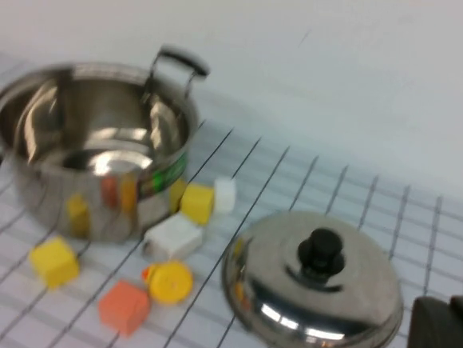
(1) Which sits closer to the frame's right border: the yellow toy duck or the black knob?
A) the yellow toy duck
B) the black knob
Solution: B)
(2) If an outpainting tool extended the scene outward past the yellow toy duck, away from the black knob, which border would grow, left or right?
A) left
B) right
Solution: A)
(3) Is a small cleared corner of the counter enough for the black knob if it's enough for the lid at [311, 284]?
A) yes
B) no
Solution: A)
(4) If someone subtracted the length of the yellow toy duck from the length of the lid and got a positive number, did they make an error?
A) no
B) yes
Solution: A)
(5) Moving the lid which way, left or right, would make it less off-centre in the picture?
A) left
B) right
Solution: A)
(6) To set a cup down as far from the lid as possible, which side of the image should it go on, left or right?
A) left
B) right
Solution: A)
